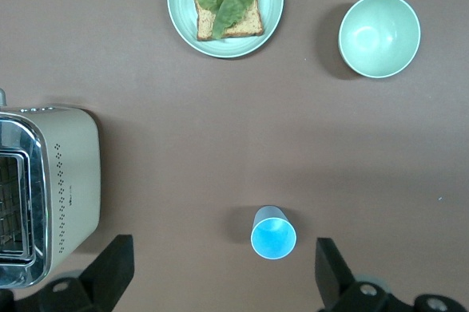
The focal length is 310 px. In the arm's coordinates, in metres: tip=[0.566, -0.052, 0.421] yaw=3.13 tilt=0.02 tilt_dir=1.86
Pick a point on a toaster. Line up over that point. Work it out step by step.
Toaster: pixel (42, 149)
Where the gripper would land: (238, 146)
Error right in the image ≈ -0.257 m
Error up in the image ≈ 0.024 m
Image right, in the arm's axes = (cos(yaw), sin(yaw)) = (cos(3.13), sin(3.13)) = (-1.000, 0.012)
Image up, in the arm's axes = (-sin(yaw), cos(yaw)) = (-0.012, -1.000)
Move = error right * image right + error up * image up = -0.257 * (-1.000, 0.012) + 0.024 * (-0.012, -1.000) = (0.257, -0.027) m
Target = tip + move = (0.566, -0.052) + (0.257, -0.027) = (0.823, -0.079) m
Distance to move = sqrt(0.257^2 + (-0.027)^2) = 0.258 m
Lined up before moving (within 0.02 m)? 0.258 >= 0.02, so no
